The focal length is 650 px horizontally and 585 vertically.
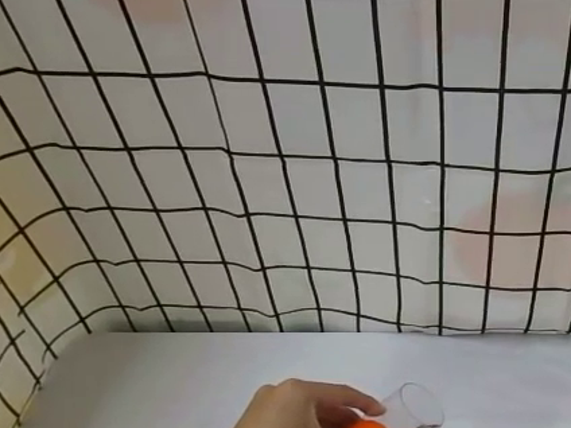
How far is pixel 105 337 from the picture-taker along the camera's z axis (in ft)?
2.920

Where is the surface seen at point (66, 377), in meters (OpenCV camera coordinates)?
(-0.255, 0.220, 0.837)

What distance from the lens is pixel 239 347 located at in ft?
2.772

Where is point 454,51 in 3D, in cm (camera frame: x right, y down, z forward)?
(13.6, -14.7, 53.2)

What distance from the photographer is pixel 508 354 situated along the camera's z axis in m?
0.724

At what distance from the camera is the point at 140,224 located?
0.779 metres

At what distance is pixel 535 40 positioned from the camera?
19.87 inches

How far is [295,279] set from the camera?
0.779 metres

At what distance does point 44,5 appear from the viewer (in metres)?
0.615

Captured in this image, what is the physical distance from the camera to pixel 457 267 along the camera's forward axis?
27.03 inches

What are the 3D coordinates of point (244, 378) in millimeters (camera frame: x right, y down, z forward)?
(-49, 218, 789)

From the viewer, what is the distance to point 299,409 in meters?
0.452
